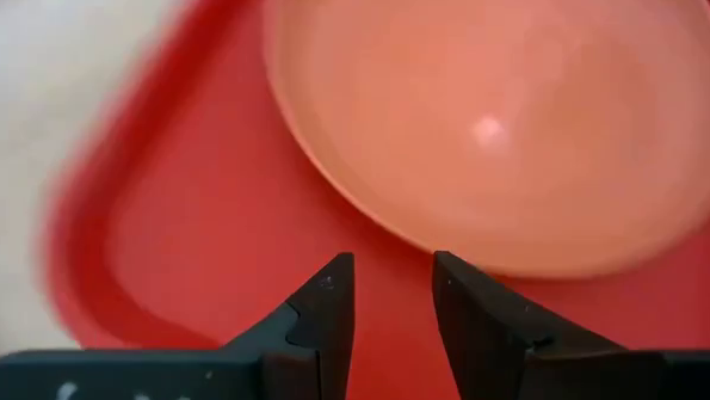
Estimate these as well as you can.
depth reading for the spot at pixel <249, 134> = 22.1 cm
depth reading for the spot at pixel <359, 377> = 18.8 cm
depth reading for the spot at pixel <418, 361> = 19.4 cm
depth reading for the spot at pixel <539, 348> = 5.6 cm
depth reading for the spot at pixel <30, 98> = 21.8 cm
depth reading for the spot at pixel <221, 87> = 22.9 cm
